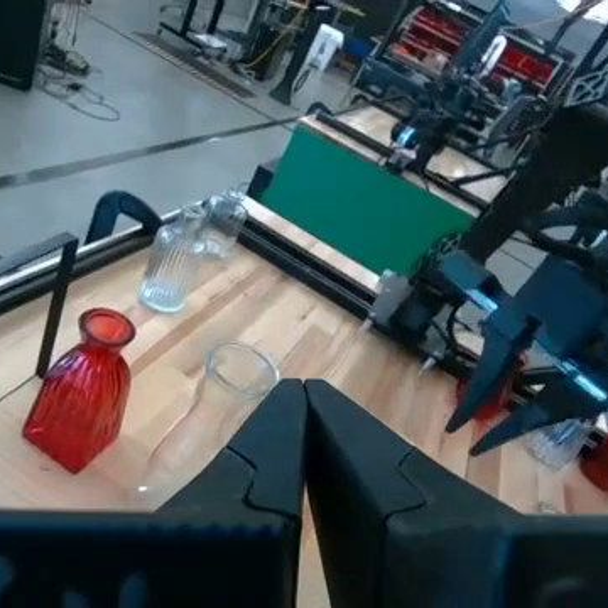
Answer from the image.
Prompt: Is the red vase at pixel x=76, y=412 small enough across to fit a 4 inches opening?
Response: yes

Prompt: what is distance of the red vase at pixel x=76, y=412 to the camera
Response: 37 centimeters, roughly.

